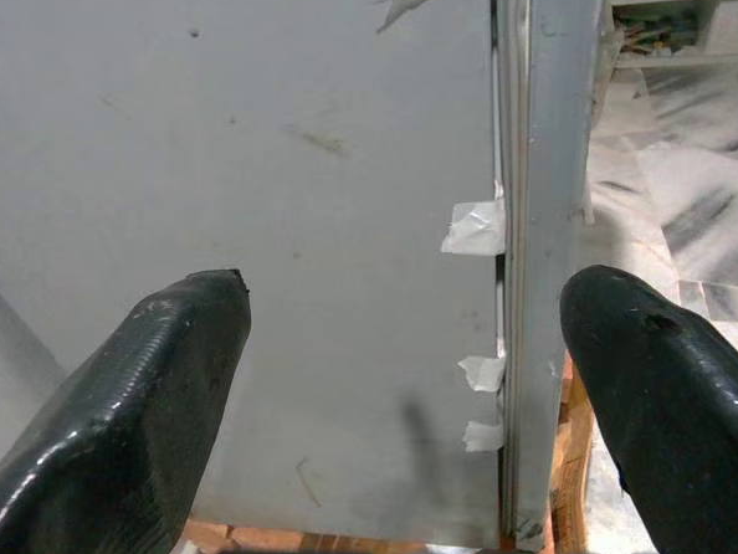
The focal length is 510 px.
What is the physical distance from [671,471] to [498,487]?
51.1 centimetres

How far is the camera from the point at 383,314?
0.361m

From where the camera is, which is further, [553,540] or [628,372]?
[553,540]

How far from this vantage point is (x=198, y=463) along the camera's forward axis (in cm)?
7.8

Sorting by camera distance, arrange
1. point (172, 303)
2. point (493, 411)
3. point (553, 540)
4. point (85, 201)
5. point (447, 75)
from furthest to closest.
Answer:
1. point (553, 540)
2. point (493, 411)
3. point (85, 201)
4. point (447, 75)
5. point (172, 303)

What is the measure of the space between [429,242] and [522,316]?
0.091 metres

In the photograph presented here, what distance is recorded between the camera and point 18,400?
1.734 feet

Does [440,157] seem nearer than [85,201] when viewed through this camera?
Yes

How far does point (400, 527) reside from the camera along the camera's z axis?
0.628 m

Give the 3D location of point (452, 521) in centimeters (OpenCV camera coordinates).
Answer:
(9.9, 28.8, 59.3)

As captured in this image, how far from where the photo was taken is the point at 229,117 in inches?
11.12

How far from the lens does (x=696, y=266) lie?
4.107 ft

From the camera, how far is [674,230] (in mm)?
1376

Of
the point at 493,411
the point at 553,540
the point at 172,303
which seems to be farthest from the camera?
the point at 553,540

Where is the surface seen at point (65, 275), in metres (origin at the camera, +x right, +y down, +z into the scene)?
(-0.247, -0.002, 0.411)

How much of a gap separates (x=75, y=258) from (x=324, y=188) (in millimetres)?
226

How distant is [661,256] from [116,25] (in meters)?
1.379

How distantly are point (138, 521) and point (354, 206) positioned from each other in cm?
25.3

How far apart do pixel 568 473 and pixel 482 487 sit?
40.3 centimetres

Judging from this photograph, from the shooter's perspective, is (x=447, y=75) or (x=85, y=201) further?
(x=85, y=201)

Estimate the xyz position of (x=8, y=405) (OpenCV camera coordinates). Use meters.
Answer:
(-0.370, 0.132, 0.520)

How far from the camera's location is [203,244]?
0.351 metres

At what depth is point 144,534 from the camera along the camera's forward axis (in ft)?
0.213
